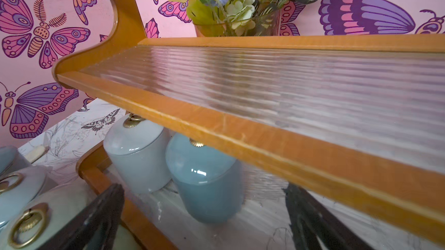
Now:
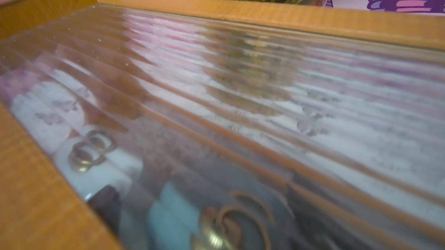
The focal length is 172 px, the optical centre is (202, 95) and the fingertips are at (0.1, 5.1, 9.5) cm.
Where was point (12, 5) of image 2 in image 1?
[96, 48]
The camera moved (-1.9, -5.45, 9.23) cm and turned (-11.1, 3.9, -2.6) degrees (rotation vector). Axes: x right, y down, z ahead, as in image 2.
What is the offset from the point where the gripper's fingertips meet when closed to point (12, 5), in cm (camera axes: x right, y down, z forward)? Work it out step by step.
In image 1: (96, 48)
Lens distortion: small
Without the rotation = (96, 48) rotated by (11.1, -3.9, 2.6) degrees = (73, 0)
Shift in x = 73 - 12 = 61 px
Pixels from centre = 73 - 202 = -129 px
Depth = (focal length · move right - pixels from centre · move ahead) / shift = (172 · (-1.9) - (-129) · 9.23) / 61 = (-326.8 - (-1190.67)) / 61 = 863.87 / 61 = 14.2 cm
Right of the camera ≈ -15.7 cm
Down from the camera ≈ -6.9 cm
From the fingertips = (right, down, depth) - fingertips = (-15.7, -6.9, 14.2) - (0.1, 5.1, 9.5) = (-15.8, -12.0, 4.7) cm
Between the fingers? no
